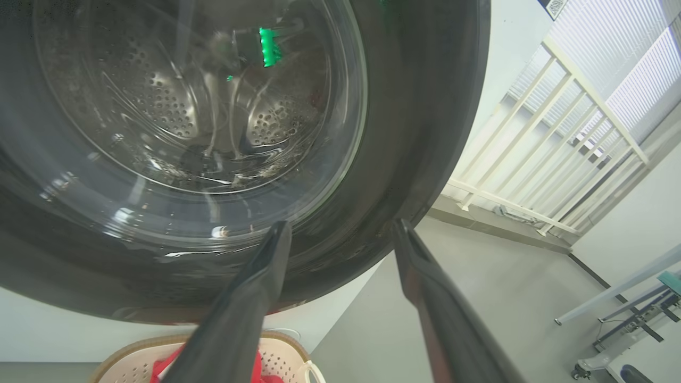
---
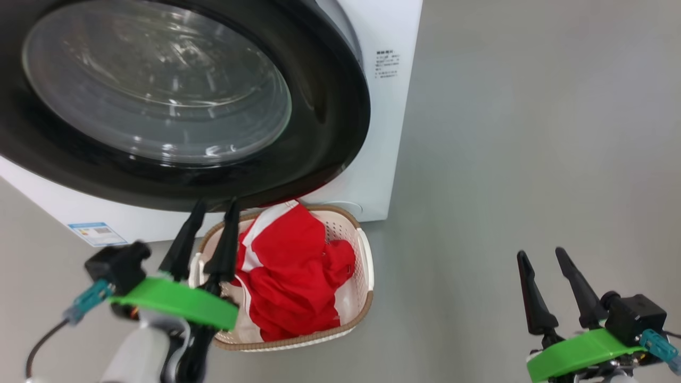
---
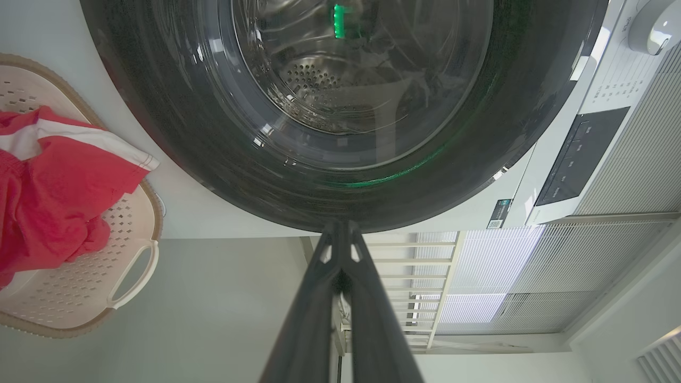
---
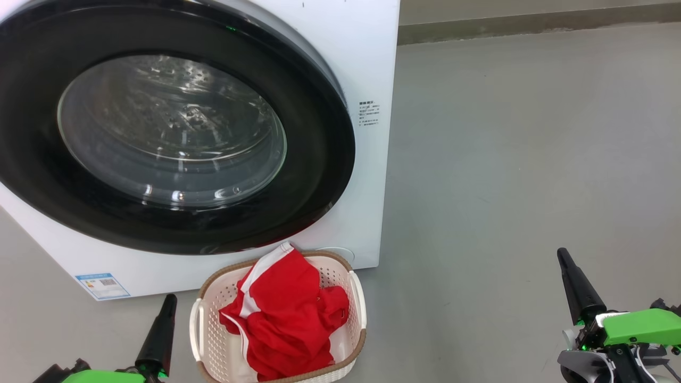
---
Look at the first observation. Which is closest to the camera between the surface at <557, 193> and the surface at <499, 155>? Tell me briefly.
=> Looks like the surface at <499, 155>.
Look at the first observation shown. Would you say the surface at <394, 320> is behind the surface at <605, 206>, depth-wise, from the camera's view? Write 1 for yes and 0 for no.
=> 0
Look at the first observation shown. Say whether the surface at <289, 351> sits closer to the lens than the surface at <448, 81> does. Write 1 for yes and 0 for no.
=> 0
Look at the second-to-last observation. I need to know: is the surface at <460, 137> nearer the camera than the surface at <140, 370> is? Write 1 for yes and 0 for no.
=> 1
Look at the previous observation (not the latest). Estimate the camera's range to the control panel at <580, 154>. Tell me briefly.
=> Estimated at 0.35 metres.
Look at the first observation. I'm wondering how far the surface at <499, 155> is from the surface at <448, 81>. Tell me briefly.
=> Looks like 1.59 metres.
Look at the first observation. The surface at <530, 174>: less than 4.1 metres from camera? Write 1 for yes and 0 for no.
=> 1
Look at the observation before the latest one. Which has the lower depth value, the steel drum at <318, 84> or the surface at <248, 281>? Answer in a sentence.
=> The steel drum at <318, 84> is in front.
